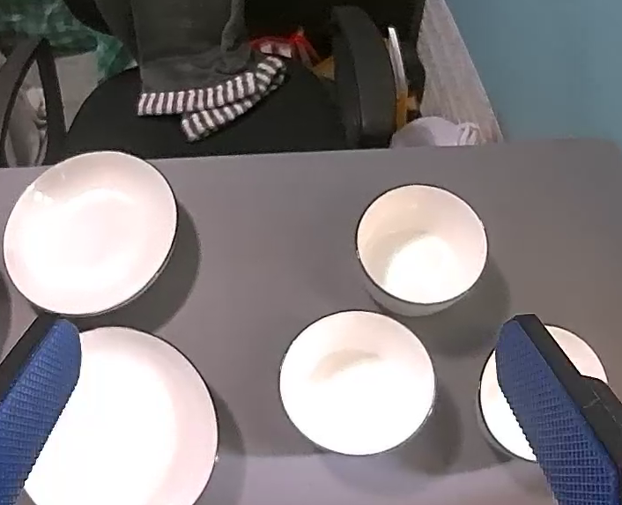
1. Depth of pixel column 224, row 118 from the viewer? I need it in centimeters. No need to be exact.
85 cm
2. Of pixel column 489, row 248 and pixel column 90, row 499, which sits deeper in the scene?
Pixel column 489, row 248
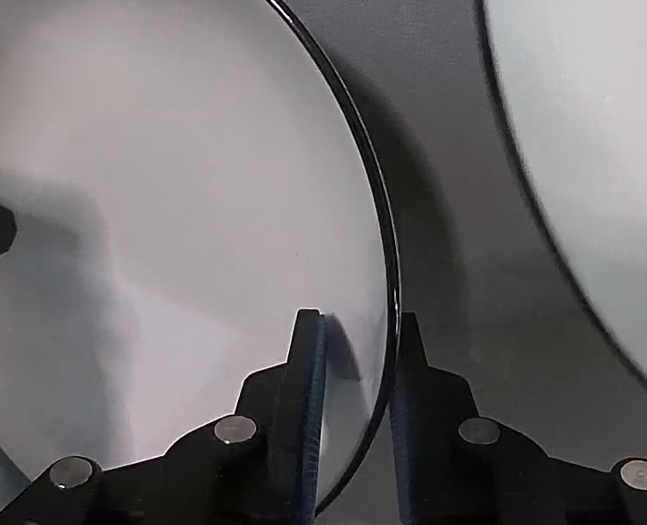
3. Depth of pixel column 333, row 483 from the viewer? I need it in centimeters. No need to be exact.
11 cm
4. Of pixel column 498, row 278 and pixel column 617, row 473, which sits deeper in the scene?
Pixel column 498, row 278
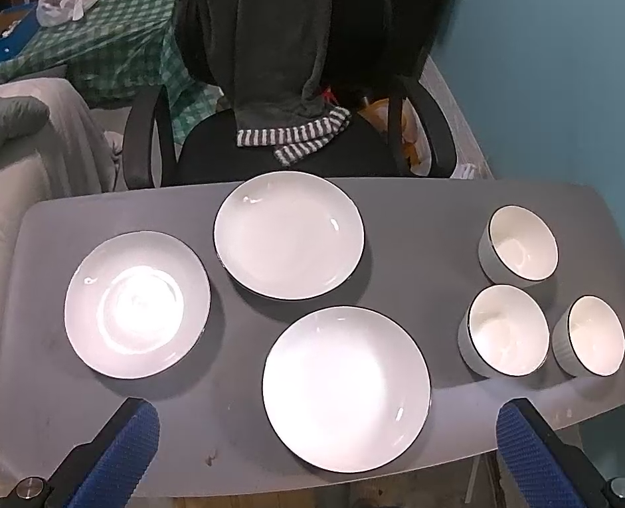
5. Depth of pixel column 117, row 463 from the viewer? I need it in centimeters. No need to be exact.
8 cm
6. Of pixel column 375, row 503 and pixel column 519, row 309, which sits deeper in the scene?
Pixel column 375, row 503
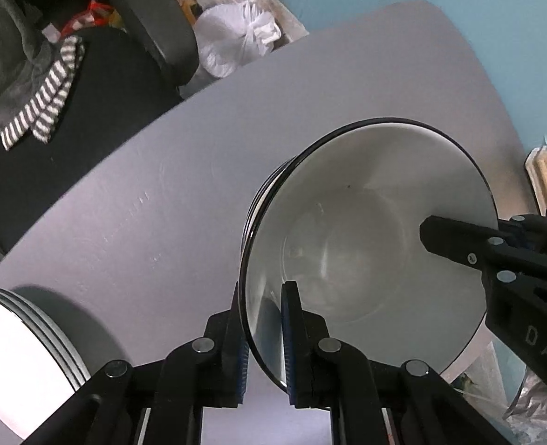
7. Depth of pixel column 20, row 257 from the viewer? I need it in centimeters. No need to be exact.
18 cm
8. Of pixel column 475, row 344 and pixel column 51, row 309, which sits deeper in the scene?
Pixel column 475, row 344
